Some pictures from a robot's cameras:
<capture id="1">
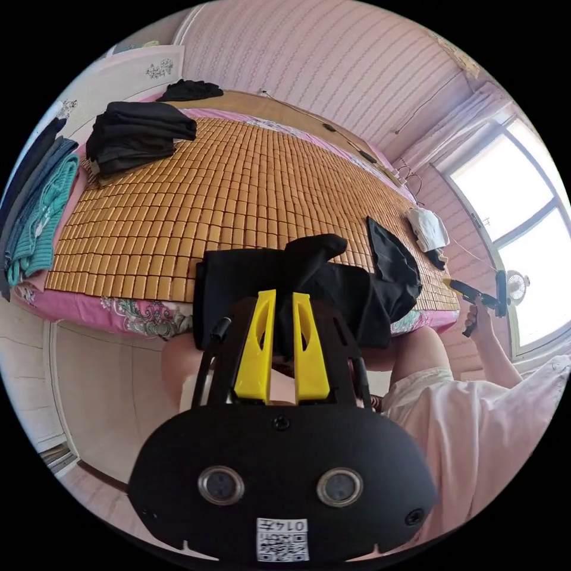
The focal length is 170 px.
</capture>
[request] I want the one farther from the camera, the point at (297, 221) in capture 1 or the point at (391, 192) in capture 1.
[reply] point at (391, 192) in capture 1
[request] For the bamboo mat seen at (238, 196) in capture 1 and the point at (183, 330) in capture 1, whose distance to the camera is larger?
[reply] bamboo mat seen at (238, 196) in capture 1
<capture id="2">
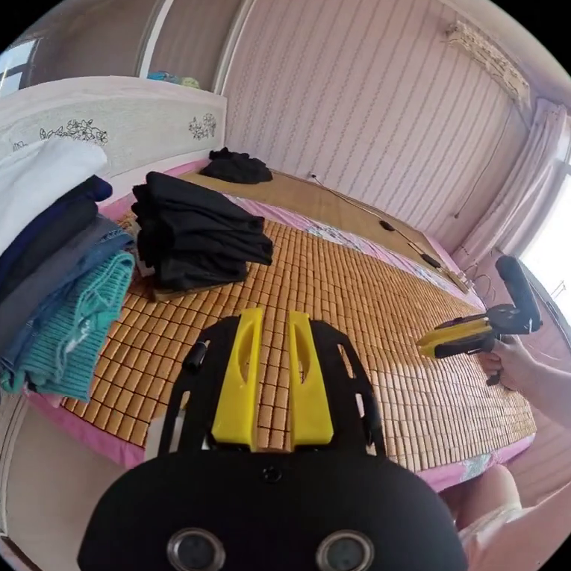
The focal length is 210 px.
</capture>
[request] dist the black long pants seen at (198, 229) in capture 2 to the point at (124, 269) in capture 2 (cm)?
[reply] 16.9
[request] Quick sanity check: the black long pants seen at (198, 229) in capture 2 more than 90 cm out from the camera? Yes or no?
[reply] No
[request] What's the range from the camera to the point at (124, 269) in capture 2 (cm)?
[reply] 29.8
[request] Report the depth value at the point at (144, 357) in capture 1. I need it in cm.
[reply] 58.5
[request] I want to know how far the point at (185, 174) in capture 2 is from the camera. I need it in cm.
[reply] 121.1
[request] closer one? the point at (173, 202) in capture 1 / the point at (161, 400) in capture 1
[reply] point at (173, 202) in capture 1
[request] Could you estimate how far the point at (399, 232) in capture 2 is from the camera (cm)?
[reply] 153.5
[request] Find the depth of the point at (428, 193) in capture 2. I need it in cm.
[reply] 177.5
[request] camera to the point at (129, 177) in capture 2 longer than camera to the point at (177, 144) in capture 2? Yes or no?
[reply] No
